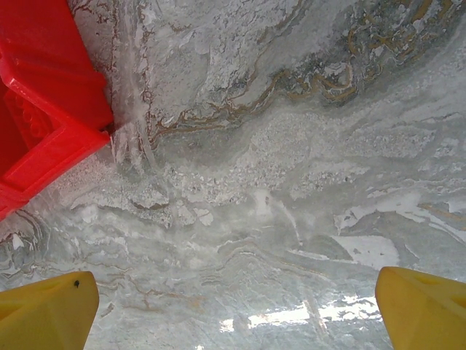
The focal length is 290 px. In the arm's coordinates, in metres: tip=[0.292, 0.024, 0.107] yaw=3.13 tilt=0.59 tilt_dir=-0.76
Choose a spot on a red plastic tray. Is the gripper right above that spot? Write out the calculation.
Red plastic tray: pixel (55, 113)
Spot straight below the gripper: (303, 224)
Gap right in the picture ≈ -0.144 m
Gap up in the picture ≈ 0.073 m
Picture right, in the arm's axes = (cos(yaw), sin(yaw)) = (cos(3.13), sin(3.13)) = (-1.000, 0.012)
Picture up, in the arm's axes = (-sin(yaw), cos(yaw)) = (-0.012, -1.000)
Move = gap right × picture right + gap up × picture up = -0.144 × (-1.000, 0.012) + 0.073 × (-0.012, -1.000) = (0.143, -0.075) m
Goal = tip + move = (0.292, 0.024) + (0.143, -0.075) = (0.435, -0.051) m
Distance to move = √(0.143² + (-0.075)²) = 0.161 m
Lined up (within 0.02 m)? 0.161 ≥ 0.02, so no
